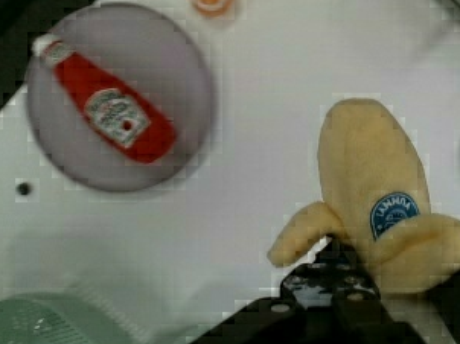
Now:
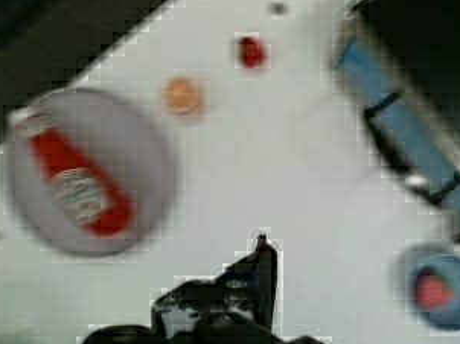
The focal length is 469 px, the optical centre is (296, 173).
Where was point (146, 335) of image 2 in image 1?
on the gripper
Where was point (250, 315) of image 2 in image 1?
on the gripper
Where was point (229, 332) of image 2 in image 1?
on the gripper
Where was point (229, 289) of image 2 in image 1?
on the gripper
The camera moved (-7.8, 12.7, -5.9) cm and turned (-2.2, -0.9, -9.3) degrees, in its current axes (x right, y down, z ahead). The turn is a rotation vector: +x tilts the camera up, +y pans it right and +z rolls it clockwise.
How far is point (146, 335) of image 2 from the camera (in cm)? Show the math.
In image 1: it moves with the camera, so can't triangulate
Depth by eye ≈ 9.6 cm
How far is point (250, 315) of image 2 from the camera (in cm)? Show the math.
In image 1: it moves with the camera, so can't triangulate
Depth by eye ≈ 11.0 cm
